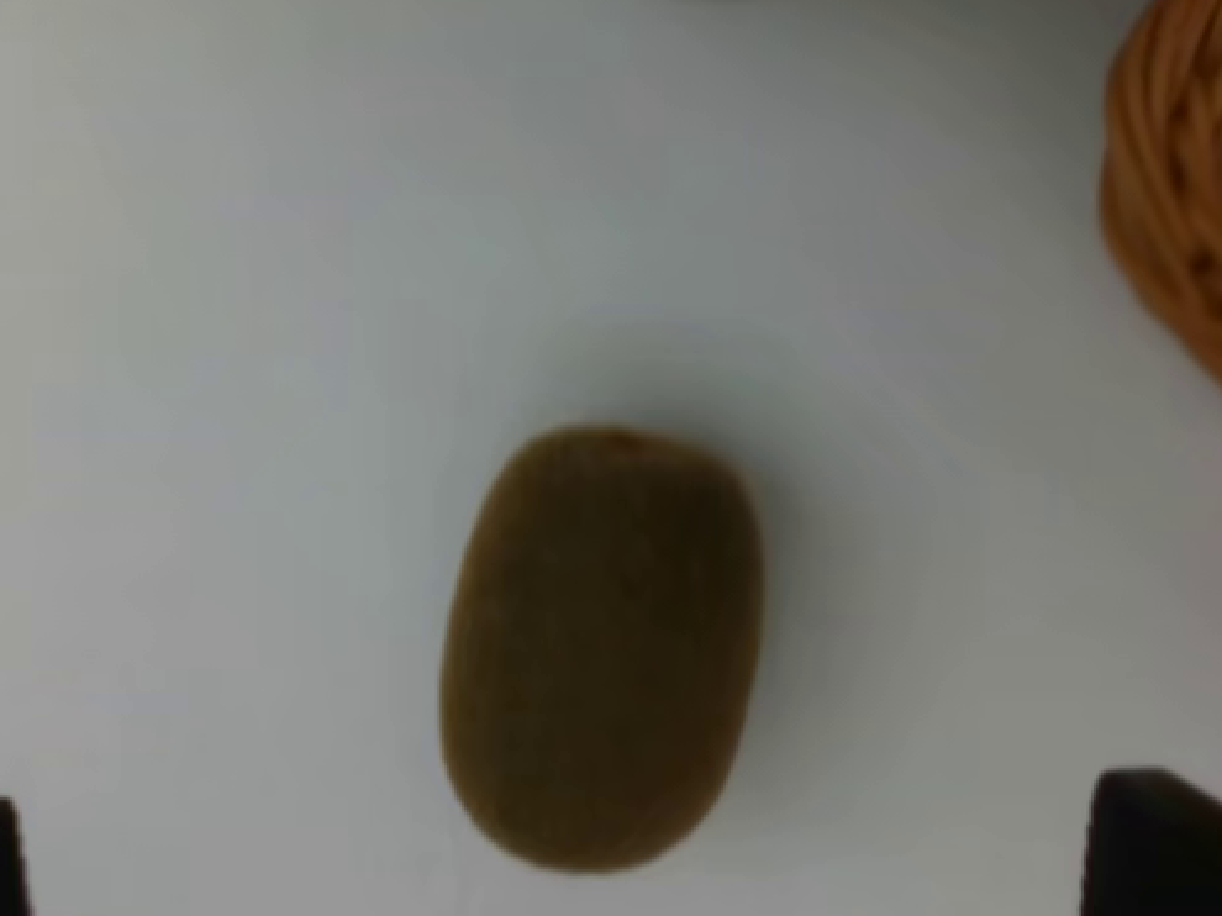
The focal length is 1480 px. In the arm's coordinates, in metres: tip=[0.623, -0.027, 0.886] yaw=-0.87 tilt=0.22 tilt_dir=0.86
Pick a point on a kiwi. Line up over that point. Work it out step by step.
Kiwi: pixel (601, 648)
Going straight down, the gripper lands at: (555, 538)
Gap right in the picture ~ 0.007 m
Gap up in the picture ~ -0.018 m
Picture right, in the arm's axes = (cos(yaw), sin(yaw)) = (cos(-0.87), sin(-0.87)) = (0.645, -0.764)
Picture up, in the arm's axes = (-sin(yaw), cos(yaw)) = (0.764, 0.645)
Move = gap right * picture right + gap up * picture up = 0.007 * (0.645, -0.764) + (-0.018) * (0.764, 0.645) = (-0.009, -0.017) m
Target = tip + move = (0.623, -0.027) + (-0.009, -0.017) = (0.614, -0.044) m
Length of the move = sqrt((-0.009)**2 + (-0.017)**2) = 0.019 m
Lined up before the move (within 0.02 m)? 0.019 < 0.02, so yes
